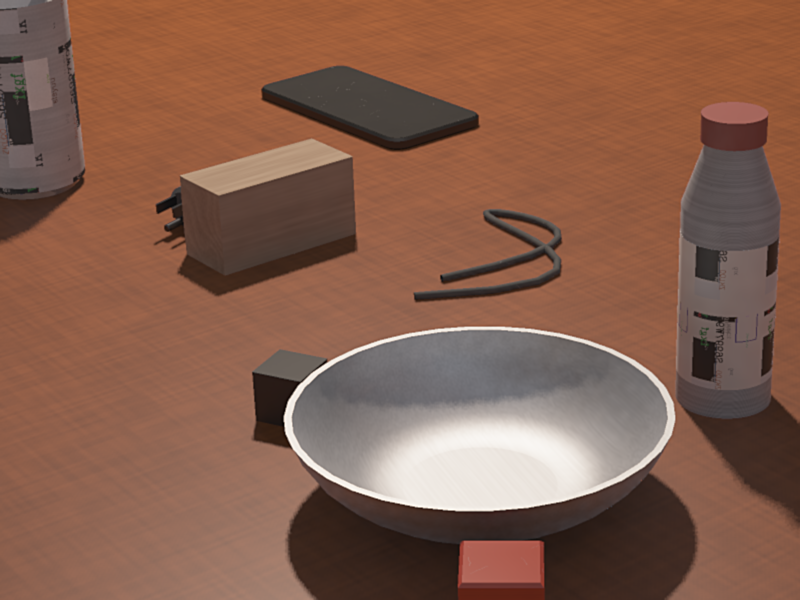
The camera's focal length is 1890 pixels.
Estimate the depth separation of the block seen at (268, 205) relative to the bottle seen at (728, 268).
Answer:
8.2 in
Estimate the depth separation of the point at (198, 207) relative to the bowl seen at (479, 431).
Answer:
7.5 in
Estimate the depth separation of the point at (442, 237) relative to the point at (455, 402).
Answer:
8.6 in
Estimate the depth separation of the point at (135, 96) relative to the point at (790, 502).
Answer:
21.4 in
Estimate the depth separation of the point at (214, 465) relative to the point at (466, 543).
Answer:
5.1 in
